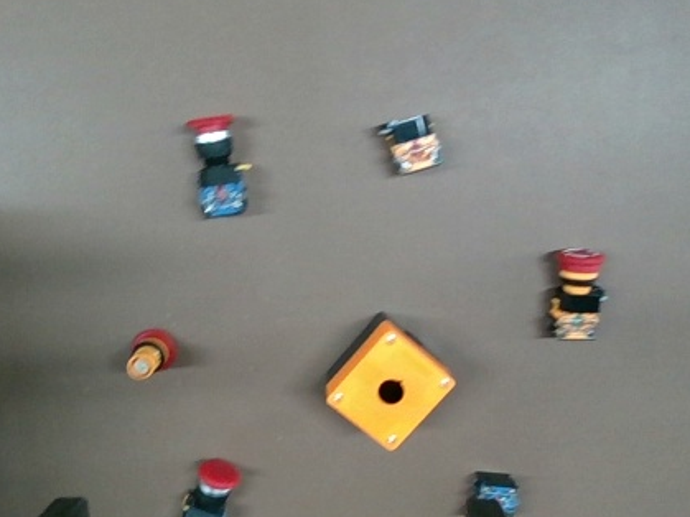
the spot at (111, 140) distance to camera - 20.6 inches
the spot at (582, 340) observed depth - 22.5 inches
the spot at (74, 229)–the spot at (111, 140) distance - 3.2 inches
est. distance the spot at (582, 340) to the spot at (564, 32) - 10.3 inches
